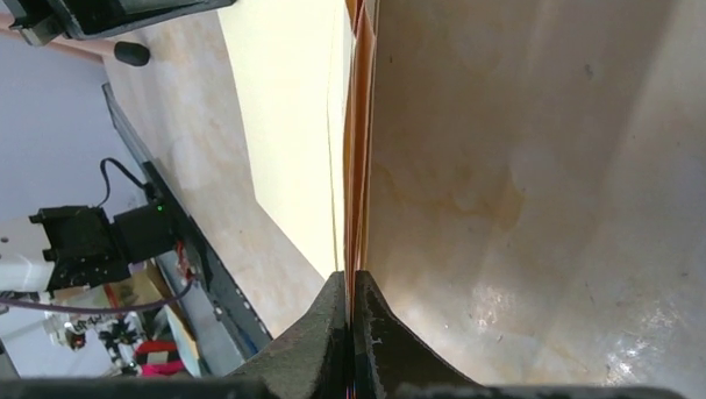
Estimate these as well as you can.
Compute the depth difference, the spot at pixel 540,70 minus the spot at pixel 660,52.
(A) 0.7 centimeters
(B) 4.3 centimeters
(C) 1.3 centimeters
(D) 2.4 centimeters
(D)
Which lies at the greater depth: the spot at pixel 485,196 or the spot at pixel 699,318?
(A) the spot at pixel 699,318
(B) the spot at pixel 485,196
(B)
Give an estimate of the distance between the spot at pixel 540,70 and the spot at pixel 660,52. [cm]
2.8 centimeters
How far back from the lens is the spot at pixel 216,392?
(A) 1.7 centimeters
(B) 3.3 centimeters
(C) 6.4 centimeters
(B)
